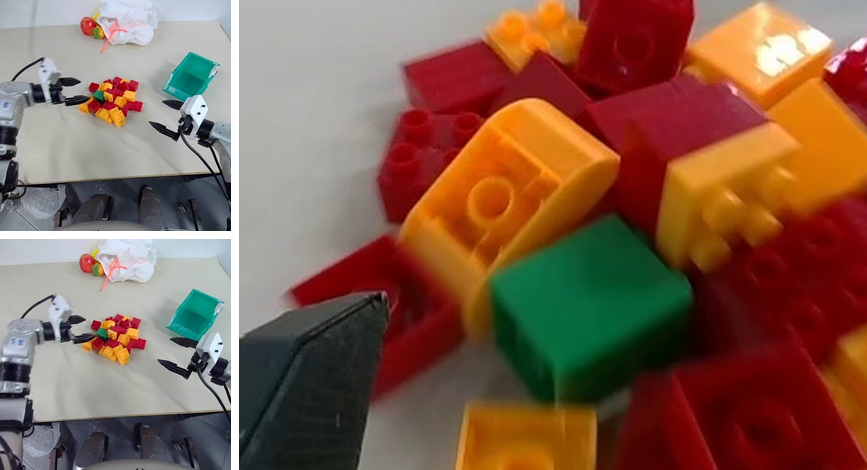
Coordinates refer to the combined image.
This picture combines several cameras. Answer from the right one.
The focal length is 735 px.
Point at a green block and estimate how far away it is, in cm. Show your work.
Pixel: (587, 304)
Endpoints: (507, 356), (677, 270)
Size in pixels = √((677 − 507)² + (356 − 270)²) = 191 px
True size ≈ 4.5 cm
Distance = focal length × true size / size in pixels = 735 × 4.5 / 191 = 17.3 cm
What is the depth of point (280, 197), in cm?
21.4
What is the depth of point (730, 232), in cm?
16.8
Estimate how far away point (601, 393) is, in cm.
16.9
